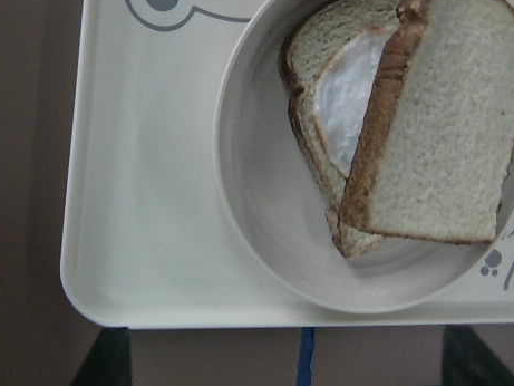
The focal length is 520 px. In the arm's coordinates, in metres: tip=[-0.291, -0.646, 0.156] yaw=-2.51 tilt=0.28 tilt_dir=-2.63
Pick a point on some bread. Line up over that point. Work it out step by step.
Bread: at (447, 97)
Where the gripper would land: (201, 230)
Offset right in the picture ≈ 0.107 m
Offset up in the picture ≈ 0.072 m
Picture right, in the arm's axes = (cos(yaw), sin(yaw)) = (cos(-2.51), sin(-2.51)) = (-0.807, -0.590)
Picture up, in the arm's axes = (-sin(yaw), cos(yaw)) = (0.590, -0.807)
Move = offset right × picture right + offset up × picture up = 0.107 × (-0.807, -0.590) + 0.072 × (0.590, -0.807) = (-0.044, -0.121) m
Goal = tip + move = (-0.291, -0.646) + (-0.044, -0.121) = (-0.335, -0.767) m
Distance to move = √((-0.044)² + (-0.121)²) = 0.129 m
Already lined up (within 0.02 m)? 0.129 ≥ 0.02, so no
